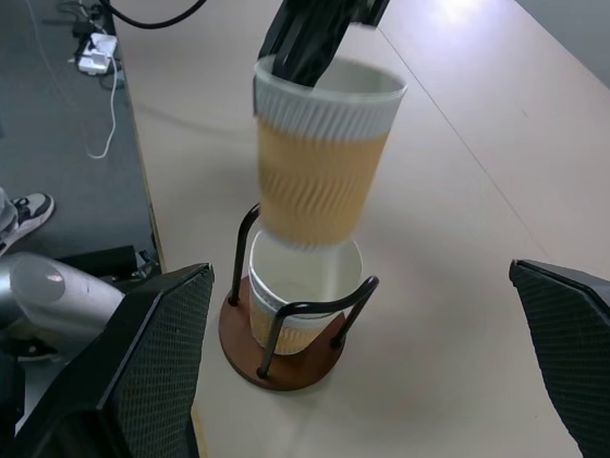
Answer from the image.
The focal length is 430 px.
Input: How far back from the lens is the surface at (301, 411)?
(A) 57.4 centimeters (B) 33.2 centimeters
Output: (B)
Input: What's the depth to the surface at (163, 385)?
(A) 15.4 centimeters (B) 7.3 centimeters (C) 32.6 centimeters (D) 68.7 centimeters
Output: (B)
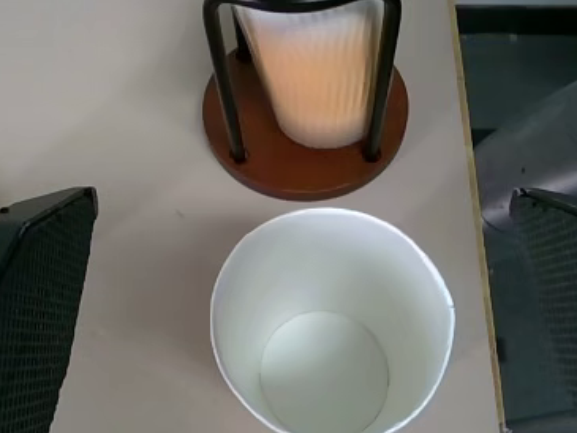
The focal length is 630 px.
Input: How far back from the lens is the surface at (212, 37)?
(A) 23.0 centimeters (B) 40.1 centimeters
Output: (A)
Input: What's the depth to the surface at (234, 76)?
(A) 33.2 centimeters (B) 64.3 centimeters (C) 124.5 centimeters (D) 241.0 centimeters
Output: (A)
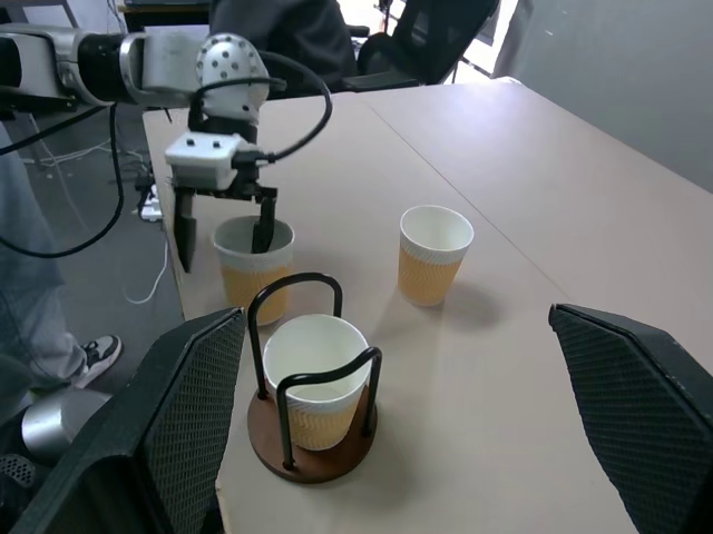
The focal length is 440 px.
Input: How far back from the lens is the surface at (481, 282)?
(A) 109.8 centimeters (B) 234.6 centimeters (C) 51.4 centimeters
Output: (C)
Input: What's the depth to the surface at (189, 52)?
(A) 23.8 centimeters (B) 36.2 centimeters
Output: (B)
